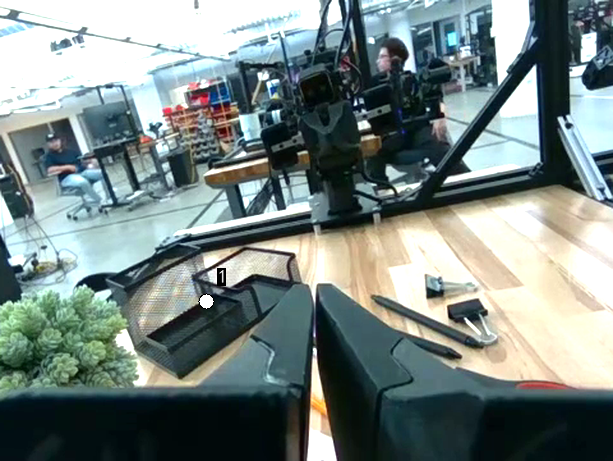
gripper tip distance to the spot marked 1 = 43 centimetres
